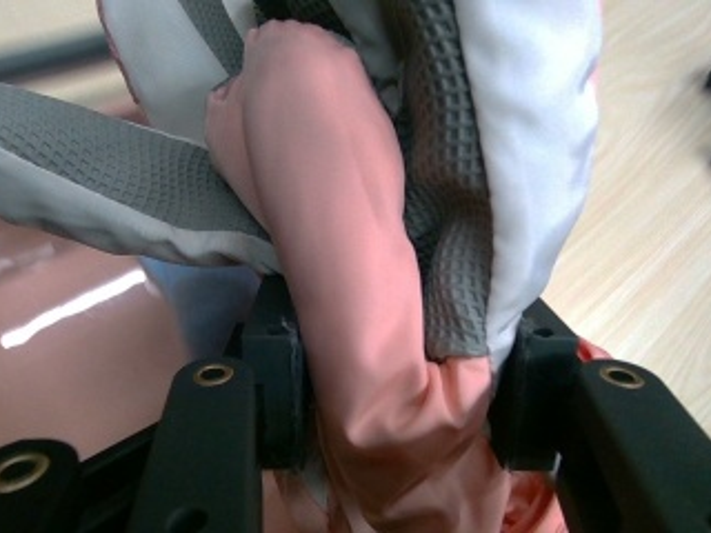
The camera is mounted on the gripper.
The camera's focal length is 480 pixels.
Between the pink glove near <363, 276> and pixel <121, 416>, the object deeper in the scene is pixel <121, 416>.
